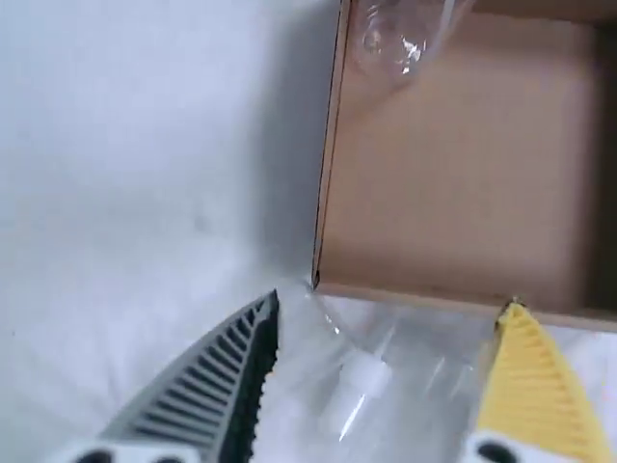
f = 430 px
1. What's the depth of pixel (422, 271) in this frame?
8.3 inches
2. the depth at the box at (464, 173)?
8.2 inches
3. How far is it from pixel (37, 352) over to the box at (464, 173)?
9.0 inches
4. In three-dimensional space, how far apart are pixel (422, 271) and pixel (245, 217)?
3.6 inches
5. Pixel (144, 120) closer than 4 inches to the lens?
no
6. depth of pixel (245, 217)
8.5 inches
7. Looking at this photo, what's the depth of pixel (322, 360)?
8.5 inches
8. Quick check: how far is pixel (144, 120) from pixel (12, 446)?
7.0 inches
